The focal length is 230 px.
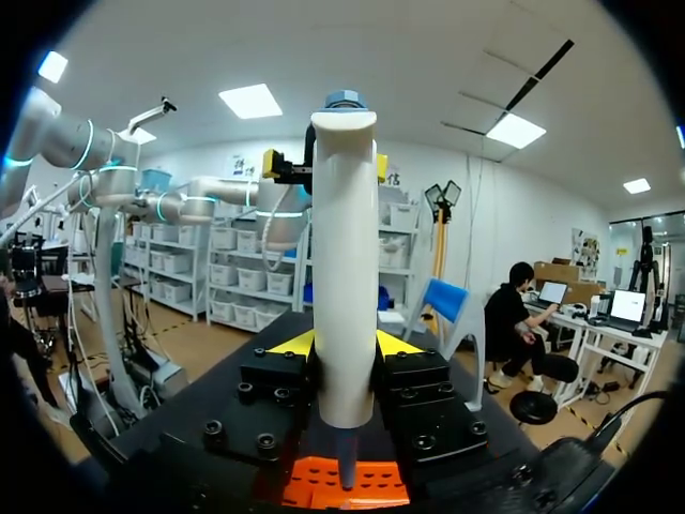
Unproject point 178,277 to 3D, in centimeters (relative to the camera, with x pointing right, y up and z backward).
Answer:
(-224.1, -36.7, -237.1)

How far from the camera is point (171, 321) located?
2.053 metres

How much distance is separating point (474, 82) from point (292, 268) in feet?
9.203

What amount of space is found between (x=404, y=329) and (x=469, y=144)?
268.7 centimetres

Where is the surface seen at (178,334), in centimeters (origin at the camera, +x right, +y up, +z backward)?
(-182.8, -91.3, -181.3)

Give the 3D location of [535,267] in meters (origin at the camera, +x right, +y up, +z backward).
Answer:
(2.806, -0.252, -2.490)

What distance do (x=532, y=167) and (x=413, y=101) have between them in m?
2.275

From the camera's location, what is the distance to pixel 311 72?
1.564 meters

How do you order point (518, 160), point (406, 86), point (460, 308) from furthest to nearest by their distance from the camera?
1. point (518, 160)
2. point (406, 86)
3. point (460, 308)

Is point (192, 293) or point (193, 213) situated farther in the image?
point (192, 293)

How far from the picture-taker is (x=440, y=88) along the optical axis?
155.6 centimetres

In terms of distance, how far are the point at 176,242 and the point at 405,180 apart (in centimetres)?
325.5

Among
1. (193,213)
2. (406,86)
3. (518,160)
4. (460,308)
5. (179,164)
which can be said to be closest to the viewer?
(460,308)

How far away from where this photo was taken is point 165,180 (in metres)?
2.654

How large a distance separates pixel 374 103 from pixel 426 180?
1.211 m

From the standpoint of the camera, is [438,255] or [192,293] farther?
[192,293]

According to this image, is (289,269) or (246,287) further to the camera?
(289,269)

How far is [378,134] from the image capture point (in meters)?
2.655

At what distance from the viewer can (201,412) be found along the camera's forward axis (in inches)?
10.68

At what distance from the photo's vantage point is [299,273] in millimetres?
2252

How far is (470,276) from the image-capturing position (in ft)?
8.668

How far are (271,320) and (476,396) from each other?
7.221ft

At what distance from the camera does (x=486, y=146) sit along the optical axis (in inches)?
92.85
